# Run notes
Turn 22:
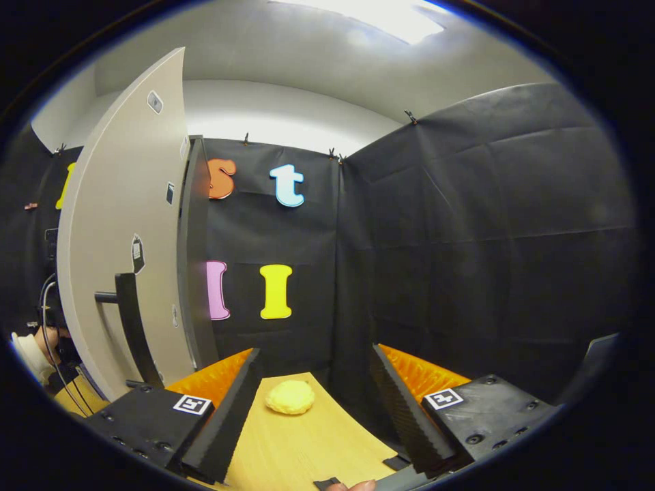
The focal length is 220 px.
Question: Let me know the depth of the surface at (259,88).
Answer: 1.010m

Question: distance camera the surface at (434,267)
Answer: 0.592m

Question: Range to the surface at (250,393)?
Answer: 0.094m

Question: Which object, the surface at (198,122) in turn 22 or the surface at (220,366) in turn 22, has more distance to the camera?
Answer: the surface at (198,122) in turn 22

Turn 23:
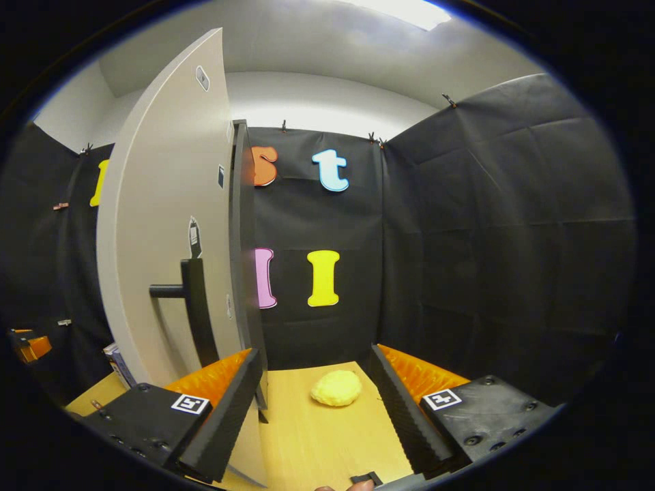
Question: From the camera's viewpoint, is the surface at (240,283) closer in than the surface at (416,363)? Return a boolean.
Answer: false

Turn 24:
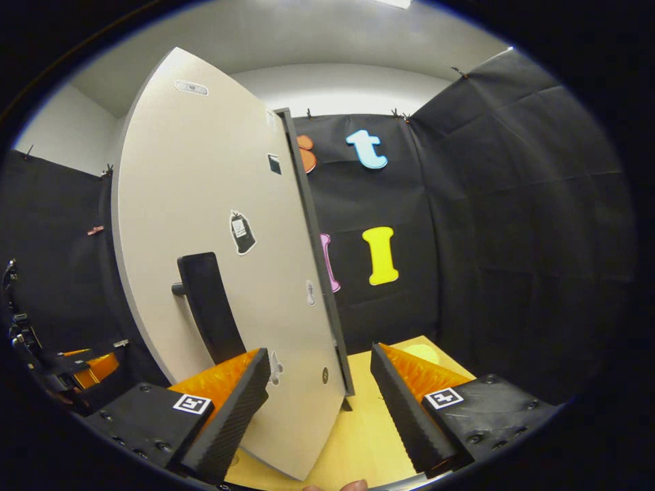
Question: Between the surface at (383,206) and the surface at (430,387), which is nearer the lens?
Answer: the surface at (430,387)

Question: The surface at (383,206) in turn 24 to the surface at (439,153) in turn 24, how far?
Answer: 0.393m

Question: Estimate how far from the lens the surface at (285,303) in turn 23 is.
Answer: 0.894m

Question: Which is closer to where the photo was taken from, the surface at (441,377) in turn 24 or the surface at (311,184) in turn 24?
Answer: the surface at (441,377) in turn 24

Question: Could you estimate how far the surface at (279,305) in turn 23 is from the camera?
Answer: 0.885m

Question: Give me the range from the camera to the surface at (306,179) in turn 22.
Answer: 1.031m

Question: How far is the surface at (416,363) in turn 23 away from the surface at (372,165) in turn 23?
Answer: 1.085m

